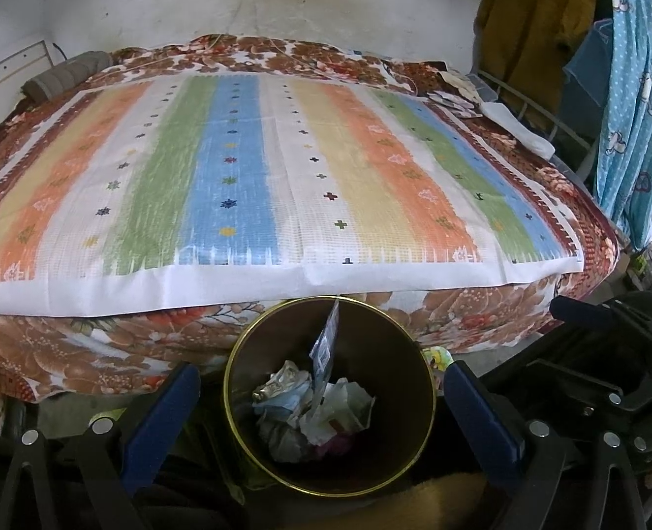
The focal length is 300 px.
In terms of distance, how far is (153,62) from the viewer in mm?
835

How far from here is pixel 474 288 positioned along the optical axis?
0.45 metres

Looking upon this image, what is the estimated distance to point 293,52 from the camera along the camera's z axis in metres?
1.02

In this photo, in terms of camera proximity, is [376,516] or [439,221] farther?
[439,221]

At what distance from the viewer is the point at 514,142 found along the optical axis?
0.92m

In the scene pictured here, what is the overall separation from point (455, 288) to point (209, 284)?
349mm

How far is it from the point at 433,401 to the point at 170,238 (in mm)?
369

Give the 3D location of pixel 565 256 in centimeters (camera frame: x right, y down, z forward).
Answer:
(53.4, -2.8, 51.9)

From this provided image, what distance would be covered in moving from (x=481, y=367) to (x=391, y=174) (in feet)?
2.63

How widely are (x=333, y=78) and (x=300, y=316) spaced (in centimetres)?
95.4

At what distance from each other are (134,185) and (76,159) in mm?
210

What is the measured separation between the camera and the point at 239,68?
0.89 metres

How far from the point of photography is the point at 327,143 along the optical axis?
0.57 m

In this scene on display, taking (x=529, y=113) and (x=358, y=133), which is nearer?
(x=358, y=133)

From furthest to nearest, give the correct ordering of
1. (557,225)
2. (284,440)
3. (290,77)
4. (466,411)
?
(290,77), (557,225), (284,440), (466,411)

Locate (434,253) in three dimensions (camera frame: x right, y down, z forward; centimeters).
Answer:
(15.7, -1.8, 41.9)

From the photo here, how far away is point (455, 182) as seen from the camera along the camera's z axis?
1.915ft

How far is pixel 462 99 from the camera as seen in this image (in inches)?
43.79

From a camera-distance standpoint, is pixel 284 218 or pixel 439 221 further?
pixel 439 221

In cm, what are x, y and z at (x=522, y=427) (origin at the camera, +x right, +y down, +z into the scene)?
(5.4, 4.3, 6.0)

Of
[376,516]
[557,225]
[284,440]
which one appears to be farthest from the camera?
[557,225]

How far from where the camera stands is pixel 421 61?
1212mm

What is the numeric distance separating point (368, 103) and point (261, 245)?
71.3 cm
